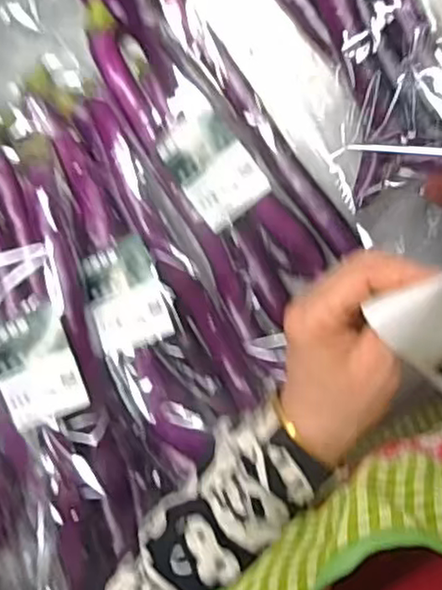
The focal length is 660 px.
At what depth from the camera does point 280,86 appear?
537 mm

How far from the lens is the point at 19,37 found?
574mm

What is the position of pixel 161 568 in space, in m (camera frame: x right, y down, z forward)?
(-0.033, 0.155, 0.390)

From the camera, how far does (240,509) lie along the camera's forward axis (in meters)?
0.378

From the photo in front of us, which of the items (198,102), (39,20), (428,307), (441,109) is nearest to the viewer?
(428,307)

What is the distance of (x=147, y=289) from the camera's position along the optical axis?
51.5cm

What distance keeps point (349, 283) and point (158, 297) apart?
0.205 meters

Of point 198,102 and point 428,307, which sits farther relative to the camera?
point 198,102

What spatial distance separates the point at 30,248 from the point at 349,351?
29.3 centimetres

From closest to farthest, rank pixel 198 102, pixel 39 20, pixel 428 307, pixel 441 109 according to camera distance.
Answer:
1. pixel 428 307
2. pixel 441 109
3. pixel 198 102
4. pixel 39 20

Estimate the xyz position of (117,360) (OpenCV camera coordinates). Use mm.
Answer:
(-80, 50, 528)

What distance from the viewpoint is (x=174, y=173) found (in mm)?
508

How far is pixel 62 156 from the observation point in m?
0.546

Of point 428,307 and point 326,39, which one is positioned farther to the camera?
point 326,39

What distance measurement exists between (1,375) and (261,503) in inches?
9.21

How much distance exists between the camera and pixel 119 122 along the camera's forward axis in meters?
0.539

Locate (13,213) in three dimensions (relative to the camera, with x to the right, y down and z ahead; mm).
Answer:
(-166, -66, 535)

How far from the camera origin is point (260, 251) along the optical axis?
0.534m

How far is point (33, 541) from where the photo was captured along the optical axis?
0.528 meters

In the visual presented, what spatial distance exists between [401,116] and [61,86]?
0.279m

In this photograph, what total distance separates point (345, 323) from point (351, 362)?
0.069 feet

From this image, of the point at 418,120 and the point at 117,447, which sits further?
the point at 117,447
